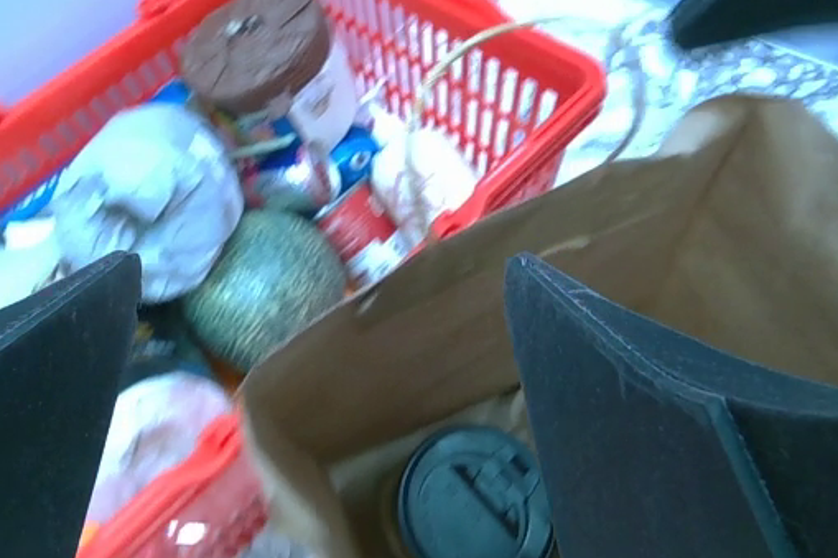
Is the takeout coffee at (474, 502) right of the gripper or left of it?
right
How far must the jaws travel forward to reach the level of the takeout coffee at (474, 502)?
1.1 cm
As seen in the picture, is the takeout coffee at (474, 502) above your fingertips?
no
